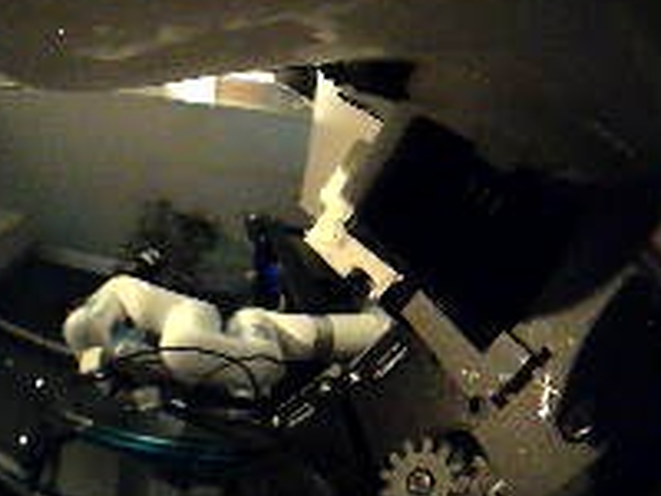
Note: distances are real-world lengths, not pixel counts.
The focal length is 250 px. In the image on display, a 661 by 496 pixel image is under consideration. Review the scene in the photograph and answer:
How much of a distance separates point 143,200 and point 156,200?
120 millimetres

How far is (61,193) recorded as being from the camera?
1.352 metres

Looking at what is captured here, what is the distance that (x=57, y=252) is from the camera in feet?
5.482

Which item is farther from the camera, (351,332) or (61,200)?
(61,200)

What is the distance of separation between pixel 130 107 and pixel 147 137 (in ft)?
0.859

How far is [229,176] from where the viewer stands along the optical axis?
181.0 centimetres

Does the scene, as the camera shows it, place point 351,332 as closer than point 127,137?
Yes

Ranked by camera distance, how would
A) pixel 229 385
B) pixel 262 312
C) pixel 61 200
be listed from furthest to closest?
pixel 61 200 → pixel 262 312 → pixel 229 385

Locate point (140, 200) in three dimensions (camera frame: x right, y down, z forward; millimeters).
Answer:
(-1553, -324, 1668)

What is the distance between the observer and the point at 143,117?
51.30 inches

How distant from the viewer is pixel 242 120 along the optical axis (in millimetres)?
1593

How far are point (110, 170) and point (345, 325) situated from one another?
2.079 meters

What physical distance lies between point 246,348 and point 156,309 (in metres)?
0.168

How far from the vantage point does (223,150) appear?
5.471 feet

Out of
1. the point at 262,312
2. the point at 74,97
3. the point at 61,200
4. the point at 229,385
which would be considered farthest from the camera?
the point at 61,200

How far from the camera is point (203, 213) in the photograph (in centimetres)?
192.4

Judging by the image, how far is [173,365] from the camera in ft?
1.015

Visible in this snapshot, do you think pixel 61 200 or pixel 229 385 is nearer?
pixel 229 385

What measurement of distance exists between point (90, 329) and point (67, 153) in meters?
2.093

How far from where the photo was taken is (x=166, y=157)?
5.055 feet

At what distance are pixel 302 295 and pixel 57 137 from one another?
7.343ft

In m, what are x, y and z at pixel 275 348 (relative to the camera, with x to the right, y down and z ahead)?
(-0.087, 0.177, 0.427)

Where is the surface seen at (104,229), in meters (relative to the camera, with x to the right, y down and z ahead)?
(-2.021, -0.044, 1.709)
